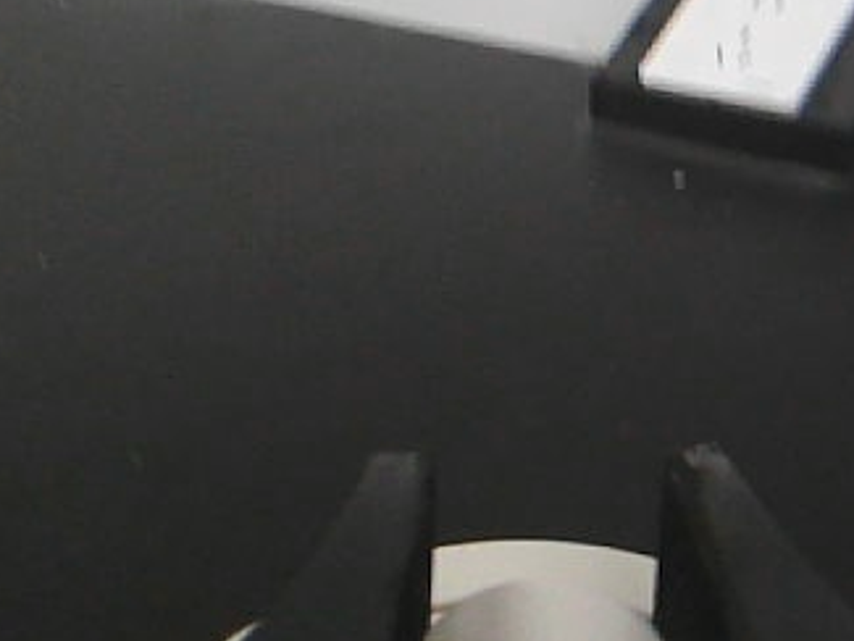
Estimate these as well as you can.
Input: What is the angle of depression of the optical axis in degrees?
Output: 28
